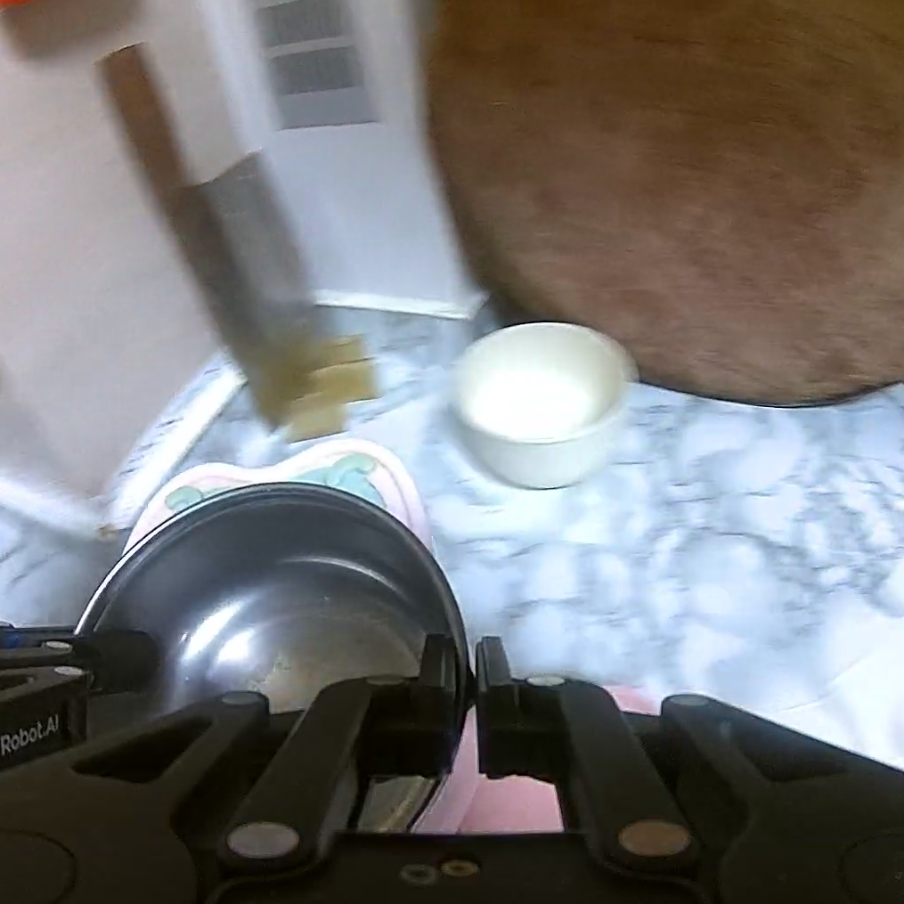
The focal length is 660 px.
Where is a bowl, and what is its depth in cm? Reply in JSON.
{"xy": [542, 392], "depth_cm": 45.2}
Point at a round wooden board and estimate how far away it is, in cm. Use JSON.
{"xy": [754, 134], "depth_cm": 28.7}
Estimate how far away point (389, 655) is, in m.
0.18
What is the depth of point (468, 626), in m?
0.36
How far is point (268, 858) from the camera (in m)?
0.05
